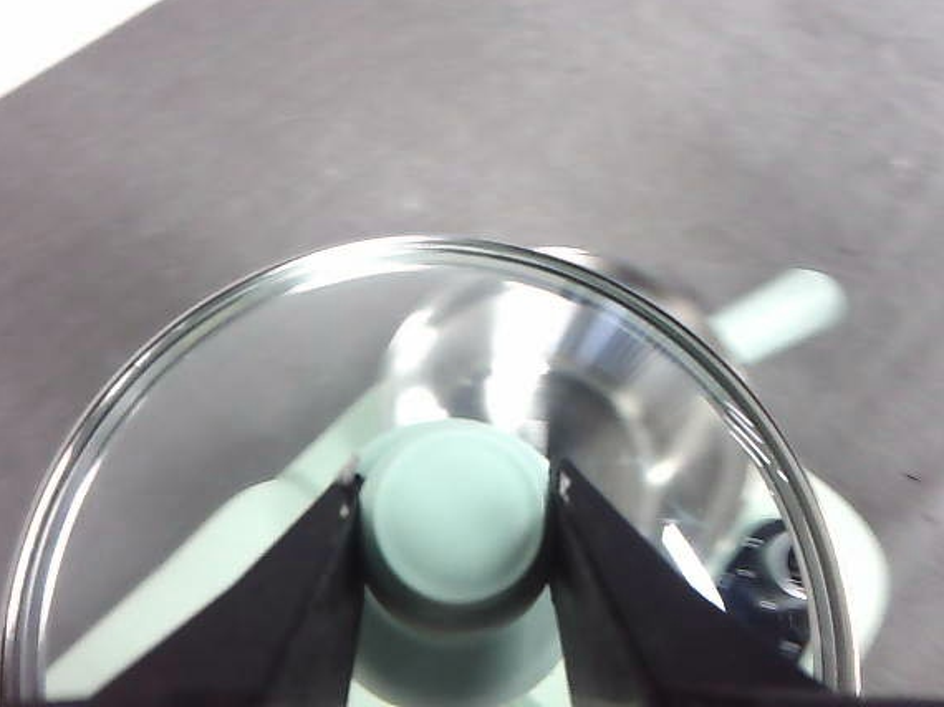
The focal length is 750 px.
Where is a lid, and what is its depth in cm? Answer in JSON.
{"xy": [416, 358], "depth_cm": 17.9}
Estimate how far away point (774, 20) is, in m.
0.644
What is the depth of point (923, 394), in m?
0.484
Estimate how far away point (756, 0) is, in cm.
65.5
